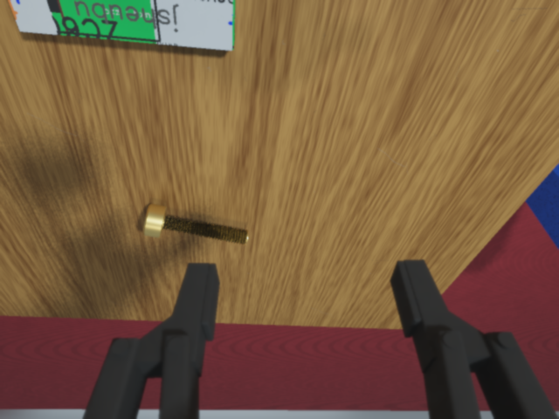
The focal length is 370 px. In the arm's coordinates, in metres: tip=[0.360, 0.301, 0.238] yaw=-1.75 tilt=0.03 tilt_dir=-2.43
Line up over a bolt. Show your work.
Bolt: pixel (161, 222)
Going straight down, the gripper lands at: (284, 50)
Error right in the image ≈ -0.110 m
Error up in the image ≈ -0.142 m
Image right, in the arm's axes = (cos(yaw), sin(yaw)) = (cos(-1.75), sin(-1.75)) = (-0.178, -0.984)
Image up, in the arm's axes = (-sin(yaw), cos(yaw)) = (0.984, -0.178)
Move = error right × image right + error up × image up = -0.110 × (-0.178, -0.984) + (-0.142) × (0.984, -0.178) = (-0.120, 0.134) m
Goal = tip + move = (0.360, 0.301) + (-0.120, 0.134) = (0.240, 0.435) m
Distance to move = √((-0.120)² + 0.134²) = 0.180 m
Lined up before moving (within 0.02 m)? 0.180 ≥ 0.02, so no
